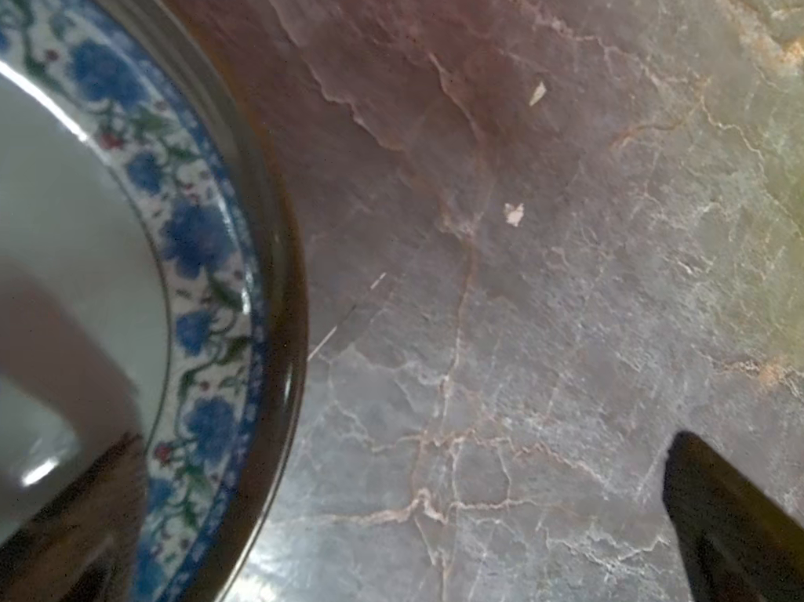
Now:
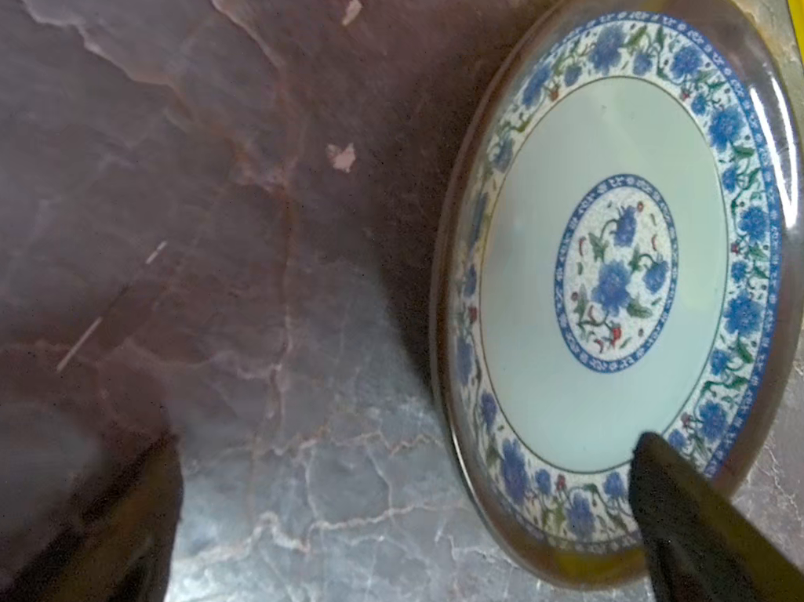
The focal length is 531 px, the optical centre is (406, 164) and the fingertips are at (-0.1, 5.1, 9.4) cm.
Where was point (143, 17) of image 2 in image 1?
[394, 97]
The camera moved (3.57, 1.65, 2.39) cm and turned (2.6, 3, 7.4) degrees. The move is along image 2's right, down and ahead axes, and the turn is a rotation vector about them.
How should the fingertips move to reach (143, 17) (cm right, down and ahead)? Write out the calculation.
Match in image 1: (394, 97)
Lens distortion: small
With the camera's turn undone = (394, 97) rotated by (-2.6, -3, -7.4) degrees = (359, 125)
Shift in x = 359 − 143 = 216 px
Pixels from centre = 359 − 406 = -47 px
Depth = (focal length × move right − pixels from centre × move ahead) / shift = (531 × 3.57 − (-47) × 2.39) / 216 = (1895.67 − (-112.33)) / 216 = 2008 / 216 = 9.3 cm
Right of the camera ≈ -4.6 cm
Down from the camera ≈ -2.4 cm
Offset = (right, down, depth) − fingertips = (-4.6, -2.4, 9.3) − (-0.1, 5.1, 9.4) = (-4.5, -7.5, -0.1) cm
Between the fingers? no
